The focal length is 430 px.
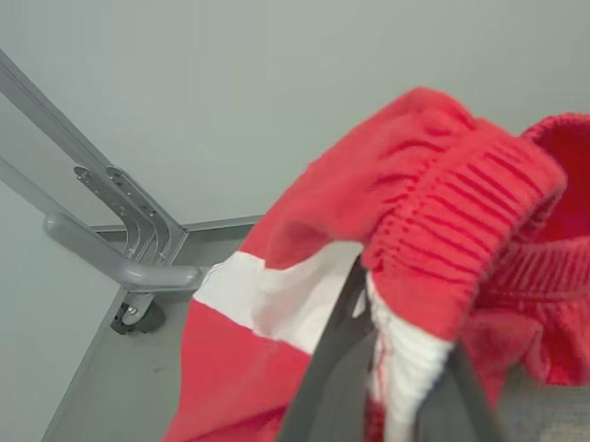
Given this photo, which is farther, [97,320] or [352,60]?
[97,320]

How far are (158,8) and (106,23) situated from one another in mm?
80

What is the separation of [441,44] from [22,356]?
701 millimetres

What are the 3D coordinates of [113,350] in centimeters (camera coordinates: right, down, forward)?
(-32.4, 23.7, 82.0)

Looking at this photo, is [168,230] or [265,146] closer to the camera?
[265,146]

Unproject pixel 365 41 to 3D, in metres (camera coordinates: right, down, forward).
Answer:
(0.081, -0.206, 0.480)

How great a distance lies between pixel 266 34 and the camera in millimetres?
514

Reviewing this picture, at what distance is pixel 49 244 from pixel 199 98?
1.100 ft

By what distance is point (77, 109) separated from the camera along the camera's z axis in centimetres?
70.3

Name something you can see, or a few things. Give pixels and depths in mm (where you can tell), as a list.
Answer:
- garment (429, 194)
- grey metal rails (113, 199): 812 mm

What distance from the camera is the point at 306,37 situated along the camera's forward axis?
0.501 metres

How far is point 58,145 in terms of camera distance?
2.394 feet

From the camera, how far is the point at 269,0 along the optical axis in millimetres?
481

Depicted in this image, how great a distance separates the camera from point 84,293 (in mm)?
755

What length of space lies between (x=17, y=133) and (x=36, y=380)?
0.362 metres

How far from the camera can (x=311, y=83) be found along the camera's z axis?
0.545 m

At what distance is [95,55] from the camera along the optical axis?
2.004 ft

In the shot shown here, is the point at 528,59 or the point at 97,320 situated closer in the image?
the point at 528,59
